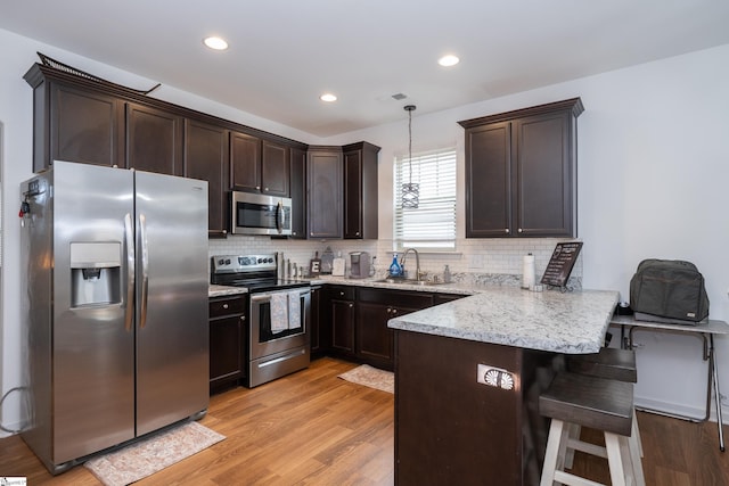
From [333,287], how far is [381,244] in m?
0.83

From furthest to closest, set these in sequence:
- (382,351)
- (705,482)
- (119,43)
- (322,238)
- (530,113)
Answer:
(322,238), (382,351), (530,113), (119,43), (705,482)

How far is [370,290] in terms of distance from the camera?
4055 mm

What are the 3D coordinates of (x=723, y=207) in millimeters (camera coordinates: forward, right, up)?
(2893, 2668, 262)

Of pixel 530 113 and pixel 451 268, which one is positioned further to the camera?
pixel 451 268

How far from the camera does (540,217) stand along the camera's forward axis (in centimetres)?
334

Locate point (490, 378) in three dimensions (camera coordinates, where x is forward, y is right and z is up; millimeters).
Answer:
(1562, 504, -543)

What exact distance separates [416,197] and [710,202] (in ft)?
7.52

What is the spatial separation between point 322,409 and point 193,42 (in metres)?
2.92

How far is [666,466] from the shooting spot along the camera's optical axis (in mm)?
2309

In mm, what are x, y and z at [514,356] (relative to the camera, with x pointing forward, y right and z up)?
(1514, 582, -442)

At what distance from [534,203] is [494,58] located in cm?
123

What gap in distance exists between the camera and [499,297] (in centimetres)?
281

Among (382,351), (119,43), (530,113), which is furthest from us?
(382,351)

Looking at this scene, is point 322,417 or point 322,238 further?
point 322,238

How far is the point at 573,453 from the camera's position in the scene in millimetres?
2346

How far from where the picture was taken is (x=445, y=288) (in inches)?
140

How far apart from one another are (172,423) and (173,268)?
43.3 inches

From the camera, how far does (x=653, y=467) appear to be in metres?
2.30

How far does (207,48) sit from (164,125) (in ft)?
2.52

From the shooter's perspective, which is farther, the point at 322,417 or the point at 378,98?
the point at 378,98

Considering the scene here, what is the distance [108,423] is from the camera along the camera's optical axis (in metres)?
2.40

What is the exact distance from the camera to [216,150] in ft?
12.0
